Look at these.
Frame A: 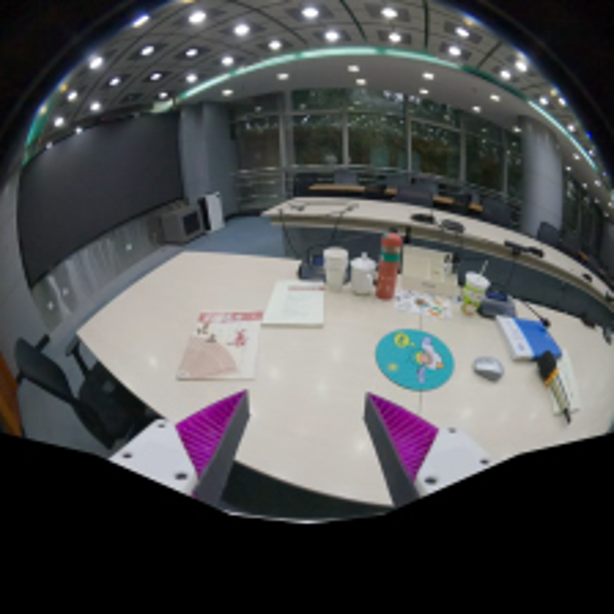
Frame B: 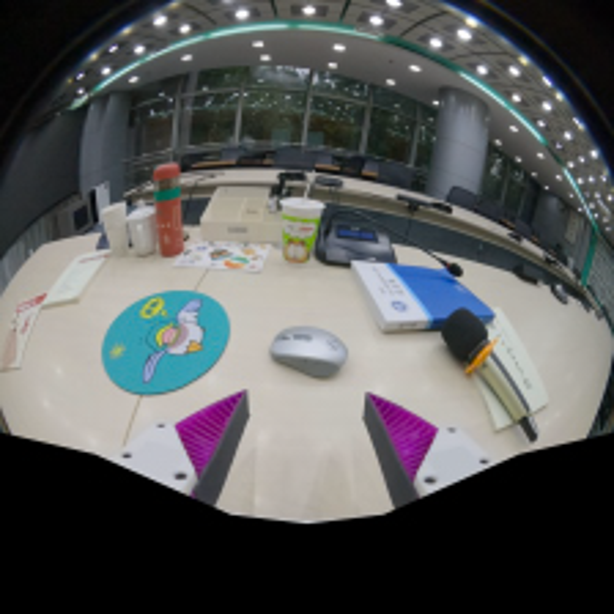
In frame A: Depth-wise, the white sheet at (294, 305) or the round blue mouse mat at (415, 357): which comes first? the round blue mouse mat
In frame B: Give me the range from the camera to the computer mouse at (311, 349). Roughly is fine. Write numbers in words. twenty-nine centimetres
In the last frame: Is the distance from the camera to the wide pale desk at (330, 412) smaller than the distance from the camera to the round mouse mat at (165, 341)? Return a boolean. true
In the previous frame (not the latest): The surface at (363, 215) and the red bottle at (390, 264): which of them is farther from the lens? the surface at (363, 215)
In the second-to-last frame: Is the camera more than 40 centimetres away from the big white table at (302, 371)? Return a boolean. true
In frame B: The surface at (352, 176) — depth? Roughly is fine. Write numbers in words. two hundred sixty-four centimetres
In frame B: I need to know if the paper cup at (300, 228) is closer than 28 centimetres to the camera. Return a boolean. false
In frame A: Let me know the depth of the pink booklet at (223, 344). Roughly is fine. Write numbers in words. sixty-four centimetres
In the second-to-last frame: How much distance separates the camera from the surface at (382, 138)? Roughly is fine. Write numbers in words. three hundred ninety-six centimetres
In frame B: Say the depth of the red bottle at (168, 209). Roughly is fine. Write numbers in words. forty-four centimetres
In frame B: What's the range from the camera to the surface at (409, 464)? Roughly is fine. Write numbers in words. eight centimetres
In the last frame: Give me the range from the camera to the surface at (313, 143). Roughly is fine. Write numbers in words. four hundred seventeen centimetres
